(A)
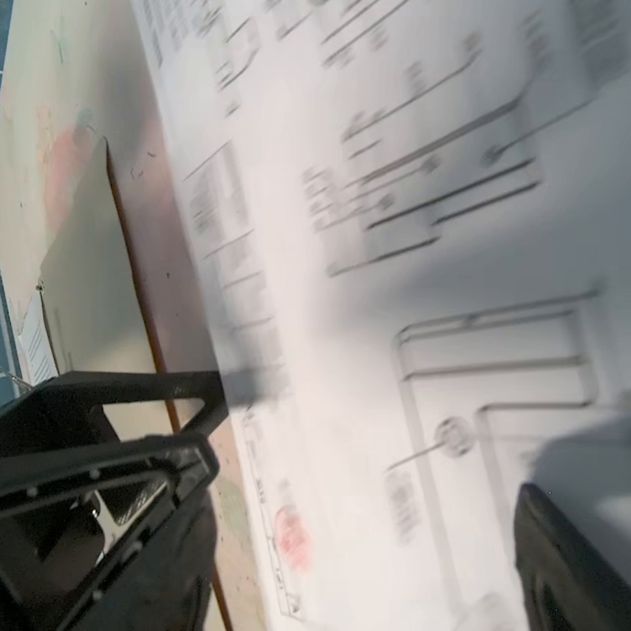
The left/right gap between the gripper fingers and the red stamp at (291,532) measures 2.4 cm left.
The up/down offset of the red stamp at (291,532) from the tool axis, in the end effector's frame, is 7.9 cm down.
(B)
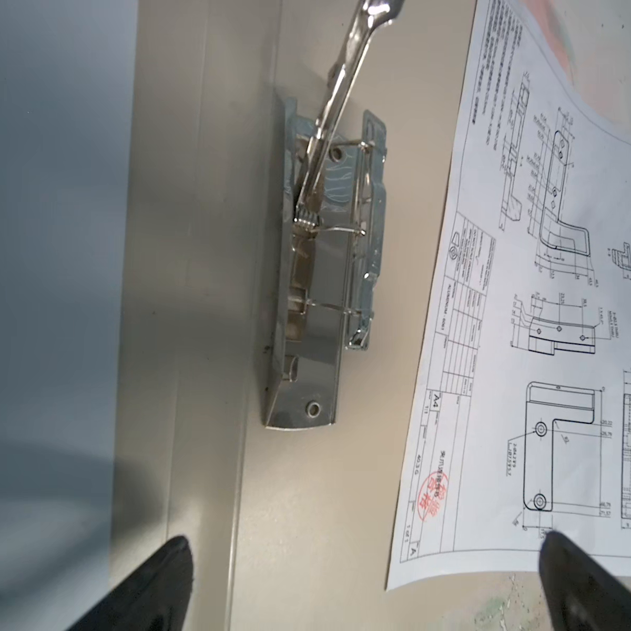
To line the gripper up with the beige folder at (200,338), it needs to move 4.9 cm left.
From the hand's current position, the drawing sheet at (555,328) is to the right.
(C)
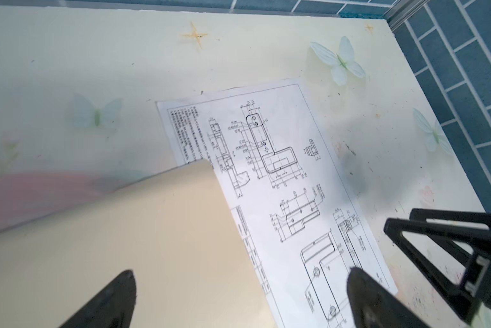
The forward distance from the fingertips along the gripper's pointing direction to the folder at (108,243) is 6.6 cm.
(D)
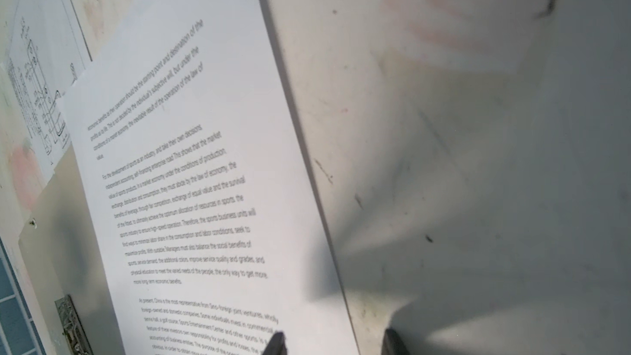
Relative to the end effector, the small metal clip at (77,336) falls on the left.
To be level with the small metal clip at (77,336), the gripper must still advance 17.1 cm.
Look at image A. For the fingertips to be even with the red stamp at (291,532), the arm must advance 4.6 cm.
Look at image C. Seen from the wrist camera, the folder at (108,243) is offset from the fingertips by 10.7 cm left.
